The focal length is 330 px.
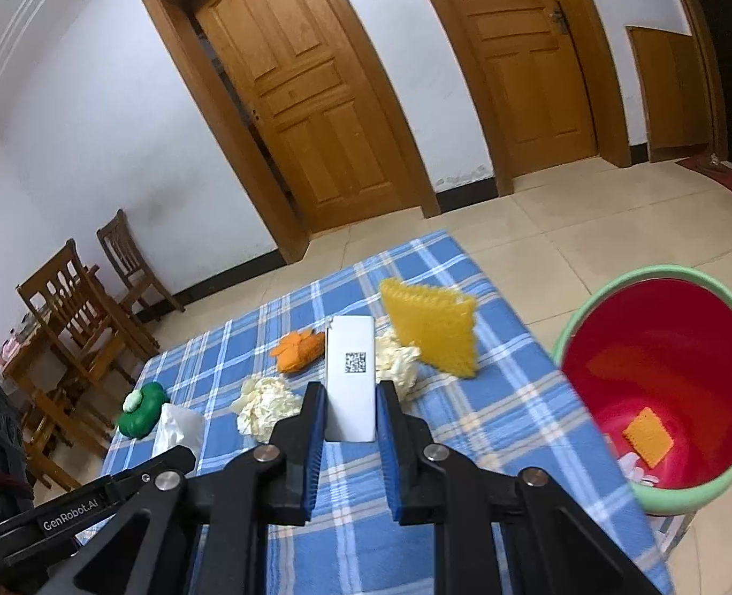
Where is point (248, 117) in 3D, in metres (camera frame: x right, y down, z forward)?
(-0.756, -1.193, 1.827)

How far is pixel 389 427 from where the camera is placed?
94 mm

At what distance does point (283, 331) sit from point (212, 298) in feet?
6.70

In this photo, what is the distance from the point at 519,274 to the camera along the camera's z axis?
3.765 feet

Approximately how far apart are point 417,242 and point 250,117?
1891mm

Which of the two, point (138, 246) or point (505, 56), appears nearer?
point (505, 56)

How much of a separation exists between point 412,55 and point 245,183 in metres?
1.15

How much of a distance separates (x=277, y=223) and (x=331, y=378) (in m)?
1.90

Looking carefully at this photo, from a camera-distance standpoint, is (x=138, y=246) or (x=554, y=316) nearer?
(x=554, y=316)

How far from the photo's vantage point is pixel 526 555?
0.05m

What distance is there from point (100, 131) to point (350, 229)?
1.88 m

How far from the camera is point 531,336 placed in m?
0.25

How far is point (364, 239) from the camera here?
187.4 cm

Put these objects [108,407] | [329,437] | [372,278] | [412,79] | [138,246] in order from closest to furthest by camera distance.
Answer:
[329,437]
[372,278]
[412,79]
[108,407]
[138,246]

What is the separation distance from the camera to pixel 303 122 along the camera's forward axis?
1.75 meters

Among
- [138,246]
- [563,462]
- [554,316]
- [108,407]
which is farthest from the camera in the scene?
[138,246]

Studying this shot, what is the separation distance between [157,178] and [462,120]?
5.970ft

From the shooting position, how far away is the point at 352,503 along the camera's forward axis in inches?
7.65

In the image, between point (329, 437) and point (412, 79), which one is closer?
point (329, 437)

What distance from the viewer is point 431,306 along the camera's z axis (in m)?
0.22

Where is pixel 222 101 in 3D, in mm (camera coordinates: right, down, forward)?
(-800, -1130, 1505)

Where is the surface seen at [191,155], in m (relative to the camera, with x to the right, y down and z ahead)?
(-1.004, -0.844, 1.598)

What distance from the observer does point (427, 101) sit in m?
1.40
